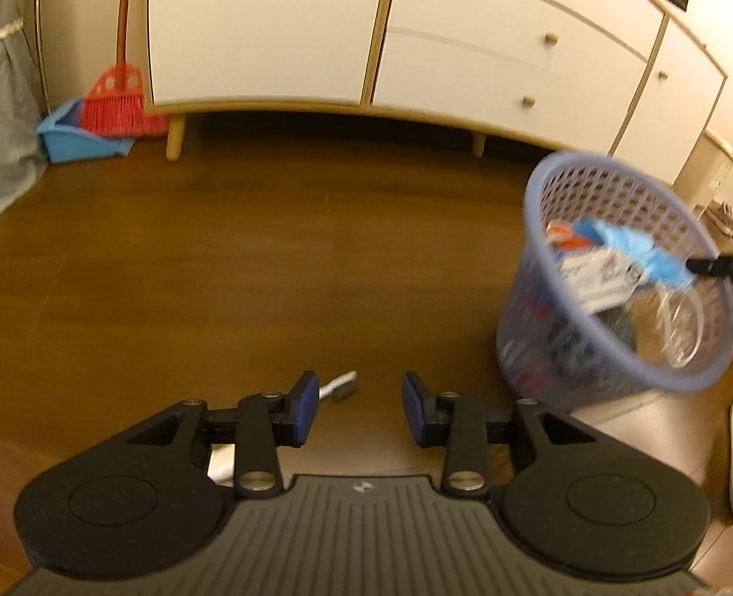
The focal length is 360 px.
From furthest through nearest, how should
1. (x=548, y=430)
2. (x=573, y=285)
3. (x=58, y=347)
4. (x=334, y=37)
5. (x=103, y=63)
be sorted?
(x=103, y=63) > (x=334, y=37) > (x=58, y=347) > (x=573, y=285) > (x=548, y=430)

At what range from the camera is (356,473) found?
287 mm

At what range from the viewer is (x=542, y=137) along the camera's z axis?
626 millimetres

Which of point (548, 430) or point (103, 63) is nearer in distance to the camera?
point (548, 430)

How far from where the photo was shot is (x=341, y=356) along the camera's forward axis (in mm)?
366

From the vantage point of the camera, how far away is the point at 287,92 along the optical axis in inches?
19.78

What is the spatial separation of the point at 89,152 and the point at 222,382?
638 millimetres

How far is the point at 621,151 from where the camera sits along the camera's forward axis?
0.66 m

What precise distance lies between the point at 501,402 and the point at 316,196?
406mm

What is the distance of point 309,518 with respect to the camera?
51 mm

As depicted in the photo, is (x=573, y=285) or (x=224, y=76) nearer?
(x=573, y=285)

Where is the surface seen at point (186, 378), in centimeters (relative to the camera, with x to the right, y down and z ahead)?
(-17.8, 8.1, 31.5)

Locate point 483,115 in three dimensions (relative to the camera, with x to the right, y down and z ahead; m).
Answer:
(0.222, -0.342, 0.581)

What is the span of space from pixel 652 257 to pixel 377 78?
1.614ft

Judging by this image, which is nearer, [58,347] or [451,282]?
[58,347]

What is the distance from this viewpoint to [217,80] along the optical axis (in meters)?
0.46

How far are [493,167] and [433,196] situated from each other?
252 mm

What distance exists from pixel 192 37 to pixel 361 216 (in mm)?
406

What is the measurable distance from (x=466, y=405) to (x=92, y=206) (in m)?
0.64

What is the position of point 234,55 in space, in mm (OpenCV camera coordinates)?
(-205, -378, 433)

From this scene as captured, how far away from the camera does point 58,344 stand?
297mm

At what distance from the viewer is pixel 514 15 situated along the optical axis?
0.42m

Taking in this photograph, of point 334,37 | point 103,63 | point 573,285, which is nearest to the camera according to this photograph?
point 573,285
